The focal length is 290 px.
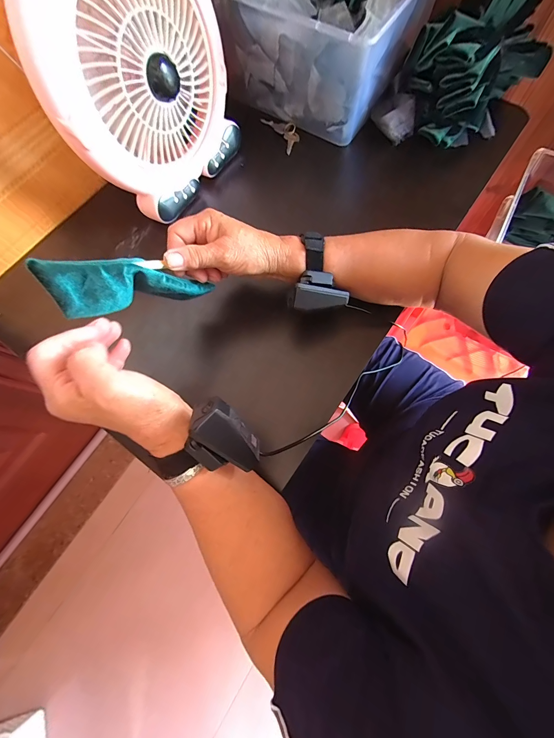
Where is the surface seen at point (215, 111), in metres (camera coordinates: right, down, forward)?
(-0.085, -0.374, 0.431)

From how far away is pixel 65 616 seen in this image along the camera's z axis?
1.02 m

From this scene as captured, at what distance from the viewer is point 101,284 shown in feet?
0.82

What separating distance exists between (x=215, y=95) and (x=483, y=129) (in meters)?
0.42

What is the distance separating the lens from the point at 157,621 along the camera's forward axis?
1041 mm

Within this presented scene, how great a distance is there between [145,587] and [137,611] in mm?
67

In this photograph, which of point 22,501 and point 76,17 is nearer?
point 76,17

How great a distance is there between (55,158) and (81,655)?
4.495 feet

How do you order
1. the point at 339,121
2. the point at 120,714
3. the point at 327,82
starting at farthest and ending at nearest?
the point at 120,714 > the point at 339,121 > the point at 327,82

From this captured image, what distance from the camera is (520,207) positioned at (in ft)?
1.81

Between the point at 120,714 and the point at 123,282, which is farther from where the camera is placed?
the point at 120,714

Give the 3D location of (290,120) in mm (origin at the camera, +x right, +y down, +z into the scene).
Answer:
(26, -418, 491)

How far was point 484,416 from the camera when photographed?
0.775 ft

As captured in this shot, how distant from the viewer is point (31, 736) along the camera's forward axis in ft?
2.87

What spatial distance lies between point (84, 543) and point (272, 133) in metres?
1.32

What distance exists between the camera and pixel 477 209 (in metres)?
0.75

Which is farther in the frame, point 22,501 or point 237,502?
point 22,501

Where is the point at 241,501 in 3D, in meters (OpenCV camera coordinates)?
(-0.030, 0.119, 0.267)

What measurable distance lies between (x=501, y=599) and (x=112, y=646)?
133.5 cm

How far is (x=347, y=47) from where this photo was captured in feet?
1.13

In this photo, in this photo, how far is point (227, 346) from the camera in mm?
441

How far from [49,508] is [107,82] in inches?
47.16

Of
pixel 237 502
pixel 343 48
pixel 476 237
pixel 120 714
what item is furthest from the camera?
pixel 120 714
